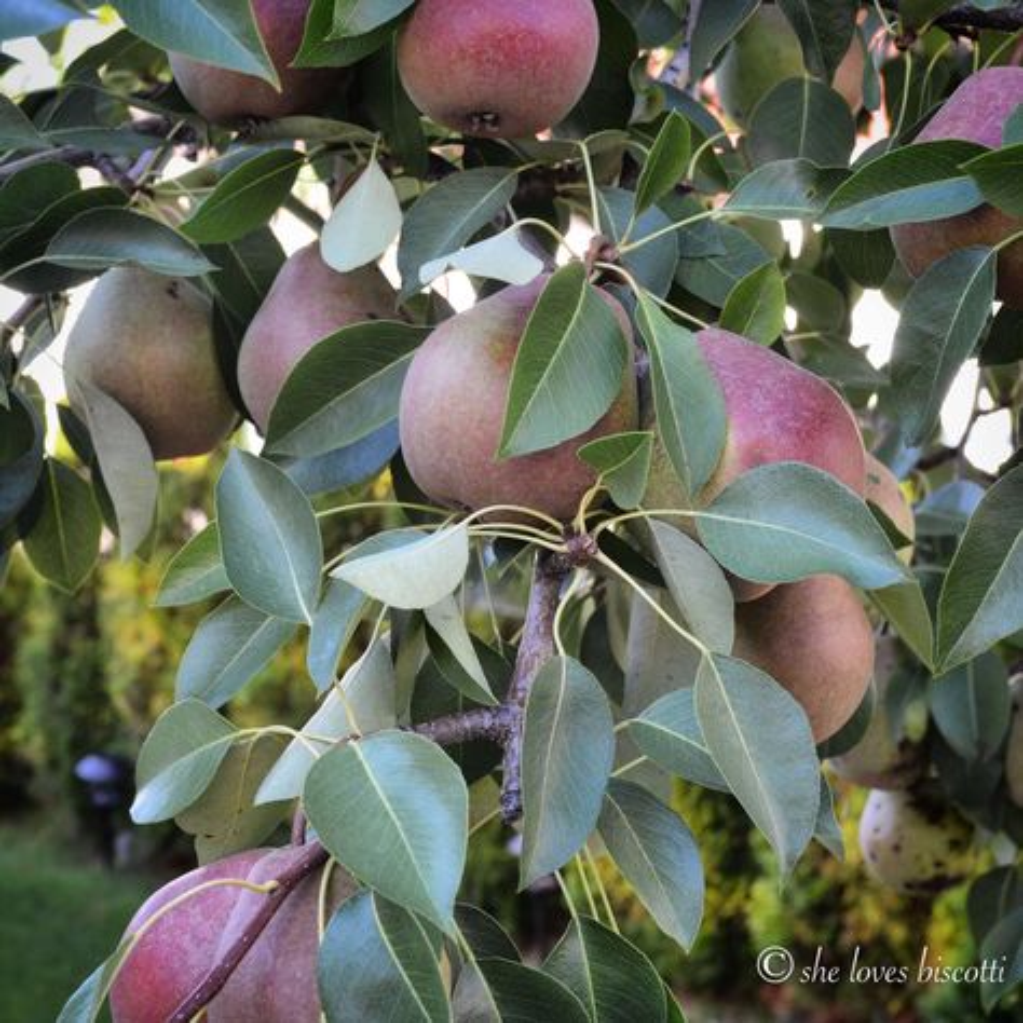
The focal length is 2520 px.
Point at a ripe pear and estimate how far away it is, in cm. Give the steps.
Position in the image: (478, 413)
Edge pixels: (449, 320), (549, 514)
Apparent size = √((549 − 449)² + (514 − 320)²) = 218 px
Actual size ≈ 6.5 cm
Distance from the camera = focal length × actual size / apparent size = 2520 × 6.5 / 218 = 75.1 cm
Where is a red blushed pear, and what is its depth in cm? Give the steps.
Position in the image: (767, 426)
Edge pixels: (650, 508), (823, 380)
Apparent size = √((823 − 650)² + (508 − 380)²) = 215 px
Actual size ≈ 6.5 cm
Distance from the camera = focal length × actual size / apparent size = 2520 × 6.5 / 215 = 76.2 cm
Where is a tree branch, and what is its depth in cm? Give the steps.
Position in the image: (529, 670)
Edge pixels: (506, 821), (551, 555)
Apparent size = √((551 − 506)² + (821 − 555)²) = 270 px
Actual size ≈ 8.1 cm
Distance from the camera = focal length × actual size / apparent size = 2520 × 8.1 / 270 = 75.6 cm
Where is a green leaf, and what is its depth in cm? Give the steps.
Position in the image: (562, 765)
Edge pixels: (549, 873), (577, 661)
Apparent size = √((577 − 549)² + (873 − 661)²) = 214 px
Actual size ≈ 6.0 cm
Distance from the camera = focal length × actual size / apparent size = 2520 × 6.0 / 214 = 70.7 cm
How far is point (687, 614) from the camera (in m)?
0.738
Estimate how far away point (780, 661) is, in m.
0.828
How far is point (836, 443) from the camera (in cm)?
76.5
